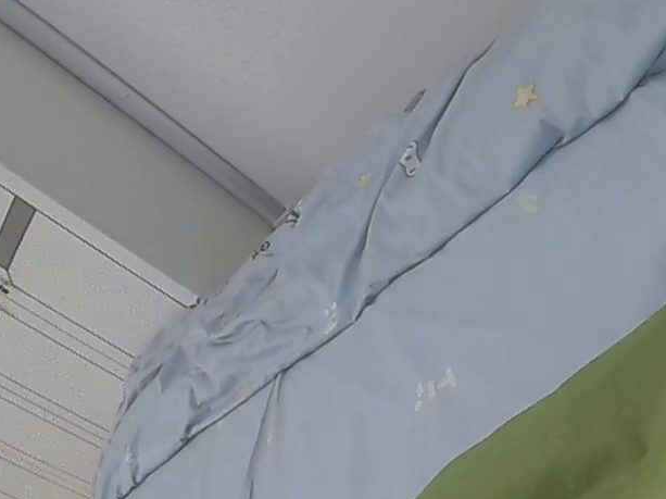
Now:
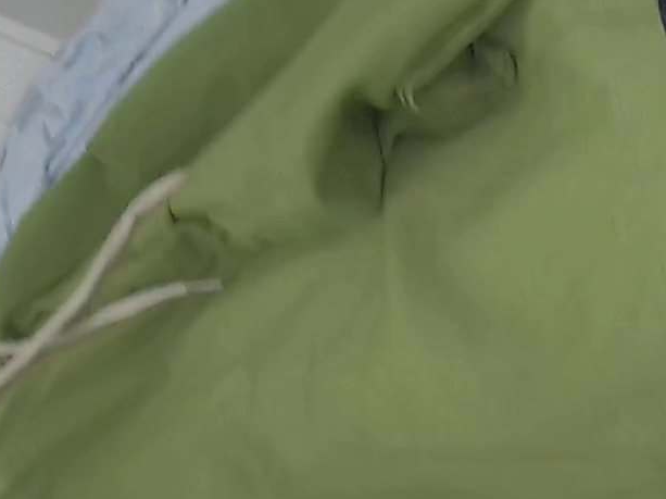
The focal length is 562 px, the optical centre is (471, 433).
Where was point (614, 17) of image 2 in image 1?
out of view
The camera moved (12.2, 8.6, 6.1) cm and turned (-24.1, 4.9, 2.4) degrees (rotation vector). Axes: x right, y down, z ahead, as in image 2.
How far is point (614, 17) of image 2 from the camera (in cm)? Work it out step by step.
Match in image 1: out of view, so can't triangulate
Depth ≈ 15.9 cm
